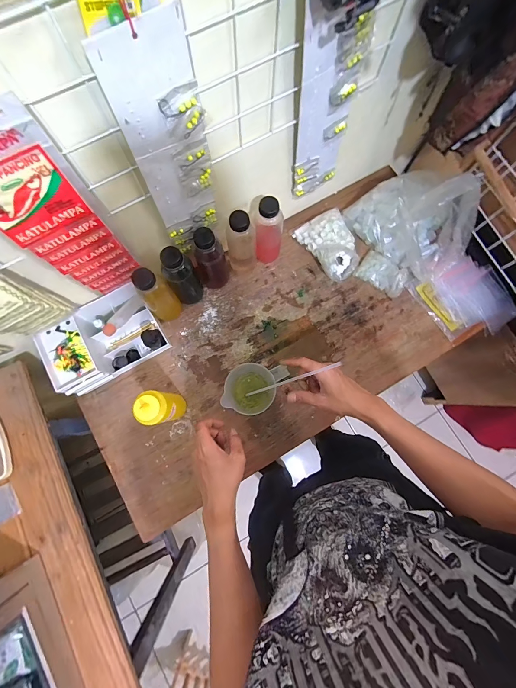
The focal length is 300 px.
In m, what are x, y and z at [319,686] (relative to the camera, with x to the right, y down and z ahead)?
(0.045, 0.250, 0.218)

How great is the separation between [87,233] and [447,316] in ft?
2.52

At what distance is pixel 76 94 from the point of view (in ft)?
1.05

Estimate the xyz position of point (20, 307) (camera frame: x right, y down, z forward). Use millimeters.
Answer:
(-365, -56, 461)

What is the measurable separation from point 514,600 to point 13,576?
26.54 inches

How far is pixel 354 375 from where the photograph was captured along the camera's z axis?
0.71m

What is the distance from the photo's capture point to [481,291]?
0.73m

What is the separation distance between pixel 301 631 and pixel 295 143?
67.8cm

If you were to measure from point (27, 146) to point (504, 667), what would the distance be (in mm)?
564

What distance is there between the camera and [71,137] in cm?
35.0

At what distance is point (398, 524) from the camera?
1.047 feet

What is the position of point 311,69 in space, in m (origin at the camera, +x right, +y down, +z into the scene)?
(0.072, -0.373, 0.406)

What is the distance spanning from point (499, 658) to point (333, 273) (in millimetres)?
657

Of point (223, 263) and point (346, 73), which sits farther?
point (223, 263)

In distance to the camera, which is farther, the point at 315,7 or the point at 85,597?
the point at 85,597

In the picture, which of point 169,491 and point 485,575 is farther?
point 169,491

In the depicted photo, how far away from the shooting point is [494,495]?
0.38m

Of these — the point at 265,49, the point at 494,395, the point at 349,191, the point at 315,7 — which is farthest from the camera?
the point at 494,395

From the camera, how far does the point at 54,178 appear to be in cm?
33.9

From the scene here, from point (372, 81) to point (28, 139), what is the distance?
1.784ft

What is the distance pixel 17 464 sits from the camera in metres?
0.57

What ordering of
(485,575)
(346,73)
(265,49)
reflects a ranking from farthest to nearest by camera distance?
(346,73)
(265,49)
(485,575)

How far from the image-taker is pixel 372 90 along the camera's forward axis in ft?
1.77
